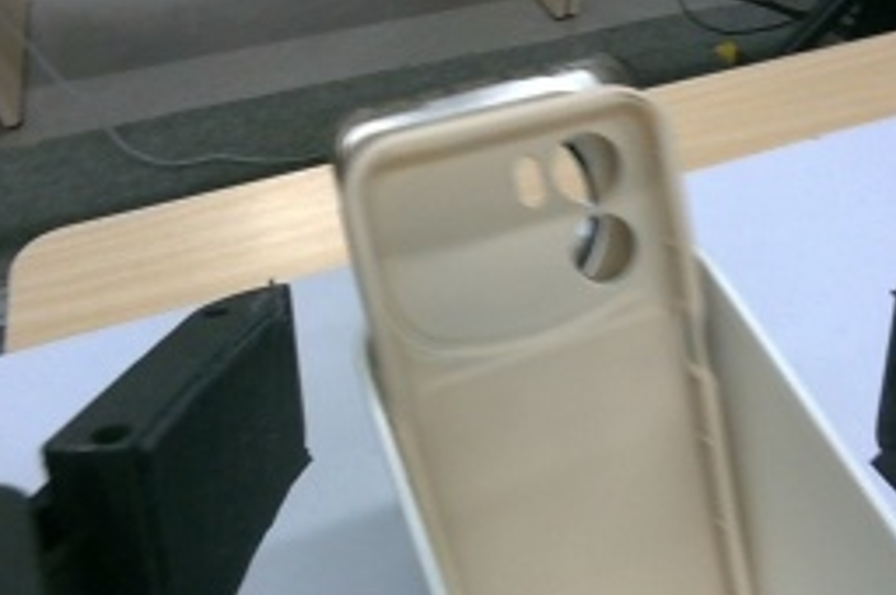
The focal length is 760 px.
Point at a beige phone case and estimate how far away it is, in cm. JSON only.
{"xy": [519, 243], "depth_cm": 18.5}
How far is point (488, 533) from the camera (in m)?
0.193
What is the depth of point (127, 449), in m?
0.063
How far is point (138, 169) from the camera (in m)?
1.449
